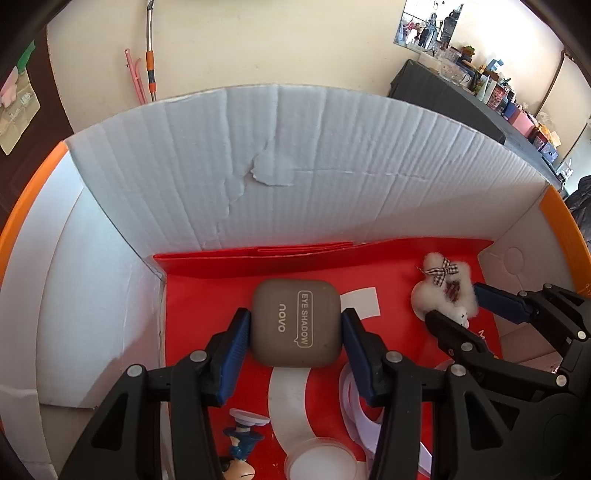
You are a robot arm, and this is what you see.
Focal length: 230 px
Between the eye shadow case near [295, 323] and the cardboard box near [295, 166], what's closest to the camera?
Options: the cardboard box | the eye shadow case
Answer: the cardboard box
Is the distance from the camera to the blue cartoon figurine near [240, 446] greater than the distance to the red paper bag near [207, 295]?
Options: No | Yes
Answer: No
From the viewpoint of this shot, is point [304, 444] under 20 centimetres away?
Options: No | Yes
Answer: Yes
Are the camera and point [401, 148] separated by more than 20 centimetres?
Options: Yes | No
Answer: No
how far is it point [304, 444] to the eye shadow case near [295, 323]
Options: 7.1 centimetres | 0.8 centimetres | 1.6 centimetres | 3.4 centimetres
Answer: 7.1 centimetres
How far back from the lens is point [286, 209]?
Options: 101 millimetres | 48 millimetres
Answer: 101 millimetres
